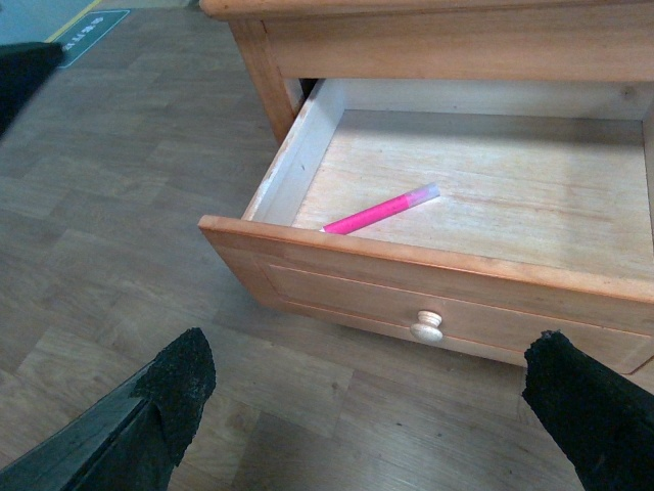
Locate a pink marker and estimate the distance from the camera (mm). Answer: (380, 210), 424 mm
Distance of the spot at pixel (570, 130) from the lens? In mm, please. Digits only. Answer: 432
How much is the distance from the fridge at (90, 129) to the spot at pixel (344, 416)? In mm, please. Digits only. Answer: not in view
